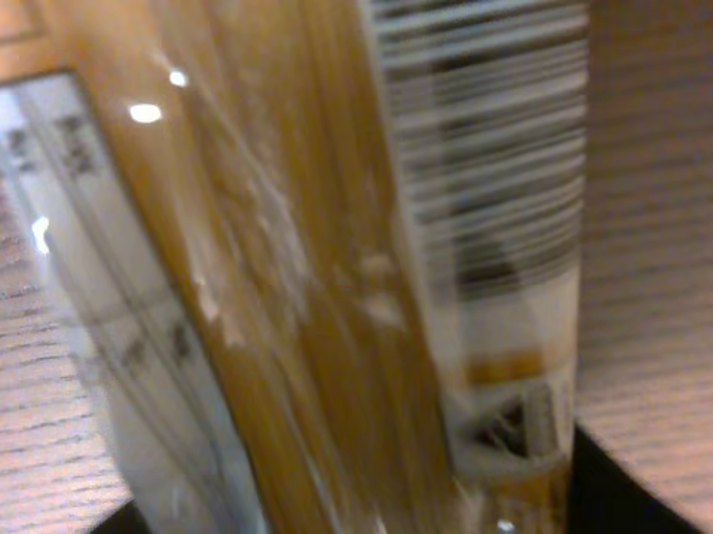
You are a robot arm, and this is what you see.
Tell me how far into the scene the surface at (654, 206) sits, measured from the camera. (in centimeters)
7.5 cm.
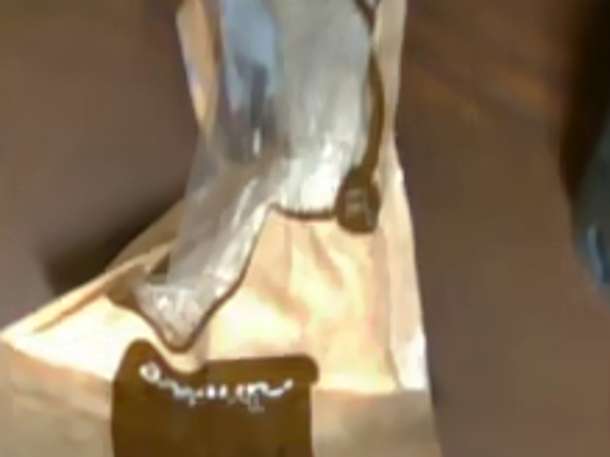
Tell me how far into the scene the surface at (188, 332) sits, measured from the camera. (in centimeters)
27.9 cm.
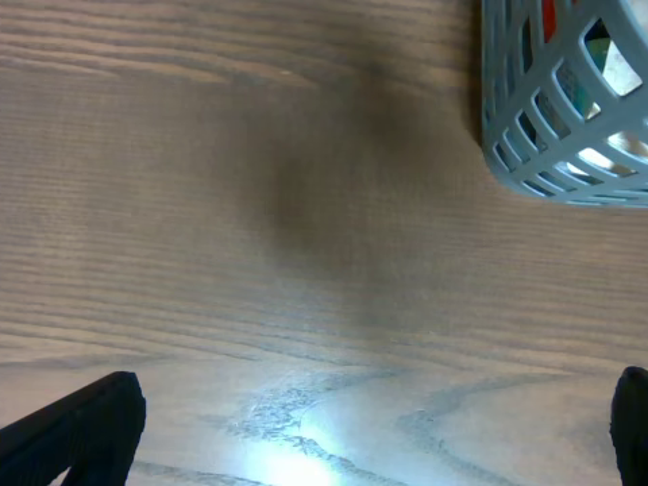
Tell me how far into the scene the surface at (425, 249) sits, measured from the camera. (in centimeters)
28.3 cm.
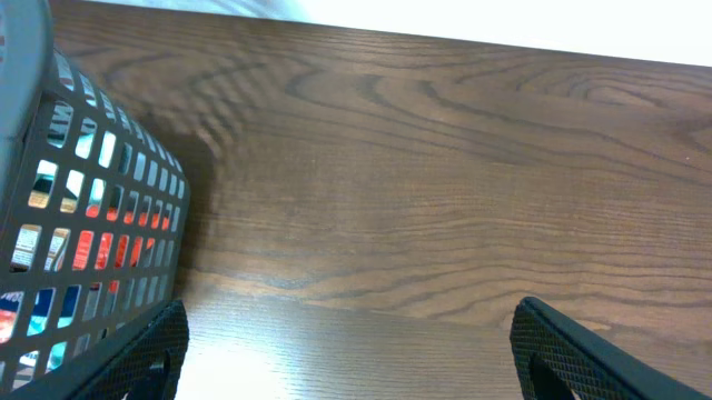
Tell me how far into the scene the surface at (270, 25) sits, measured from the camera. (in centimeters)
48.3 cm.
